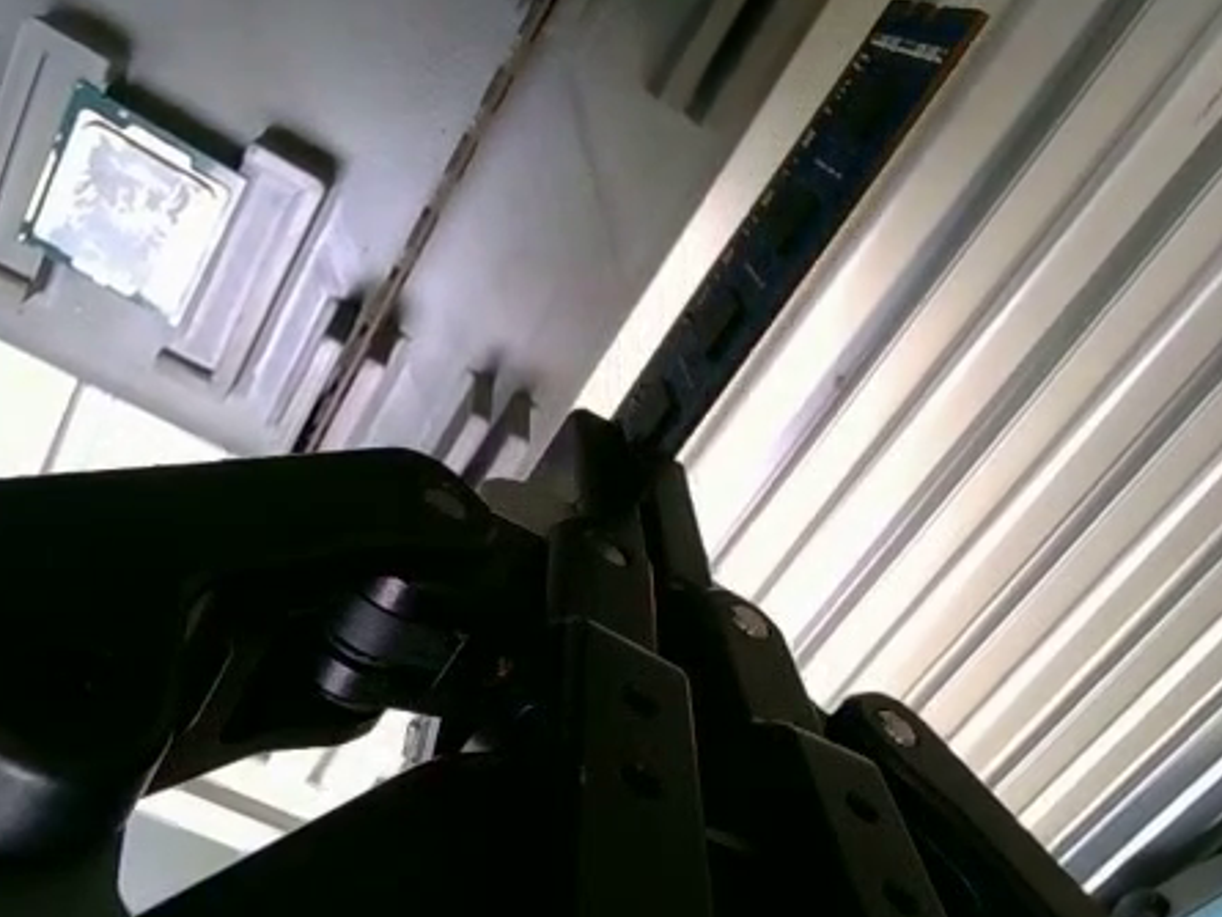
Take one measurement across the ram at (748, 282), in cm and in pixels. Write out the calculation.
Actual span ≈ 6.4 cm
Opposite edges: (638, 440), (940, 9)
Span in the image = √((940 − 638)² + (440 − 9)²) = 526 px
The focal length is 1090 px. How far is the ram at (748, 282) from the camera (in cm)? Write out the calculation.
Distance = focal length × actual span ÷ span in the image = 1090 × 6.4 ÷ 526 = 13.3 cm
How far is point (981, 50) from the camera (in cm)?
23.4
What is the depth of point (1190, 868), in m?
0.340
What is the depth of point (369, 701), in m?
0.110
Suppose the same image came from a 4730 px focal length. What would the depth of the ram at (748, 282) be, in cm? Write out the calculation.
Distance = focal length × actual span ÷ span in the image = 4730 × 6.4 ÷ 526 = 57.6 cm
